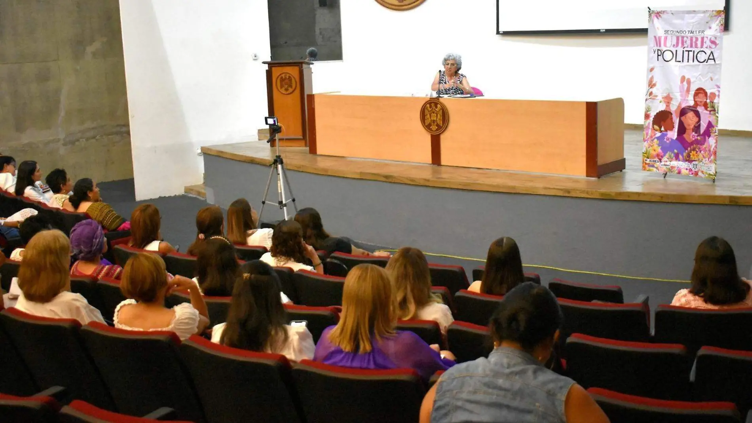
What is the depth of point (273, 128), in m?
6.906
